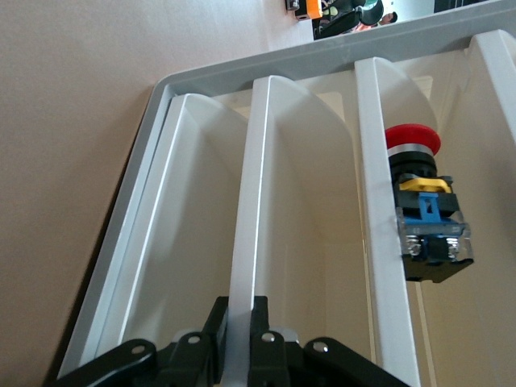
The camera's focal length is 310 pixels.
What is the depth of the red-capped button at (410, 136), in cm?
16.6
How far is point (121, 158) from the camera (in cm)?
19.9
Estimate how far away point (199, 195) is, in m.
0.233
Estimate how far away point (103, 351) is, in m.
0.148
